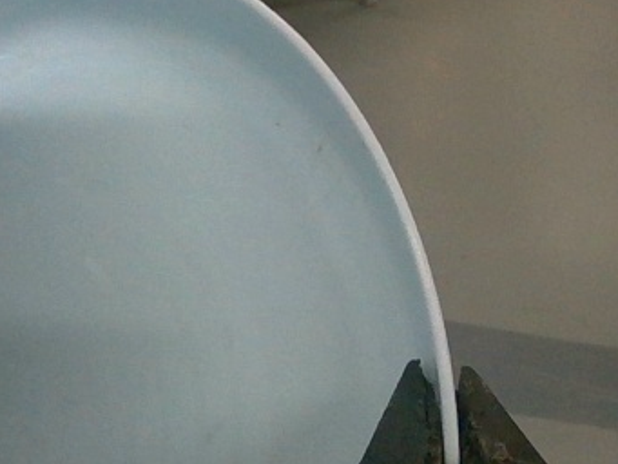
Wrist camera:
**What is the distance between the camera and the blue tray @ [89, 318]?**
Around 13.5 cm.

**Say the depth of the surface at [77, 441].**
Around 12.9 cm.

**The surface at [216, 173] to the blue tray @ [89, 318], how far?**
Around 3.5 cm.

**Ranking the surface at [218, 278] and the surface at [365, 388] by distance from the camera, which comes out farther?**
The surface at [218, 278].

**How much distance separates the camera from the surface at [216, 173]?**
Around 12.9 cm.

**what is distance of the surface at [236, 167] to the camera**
Around 12.7 cm.

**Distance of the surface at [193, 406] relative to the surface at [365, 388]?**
Around 3.6 cm.

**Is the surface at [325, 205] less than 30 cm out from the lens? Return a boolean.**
True

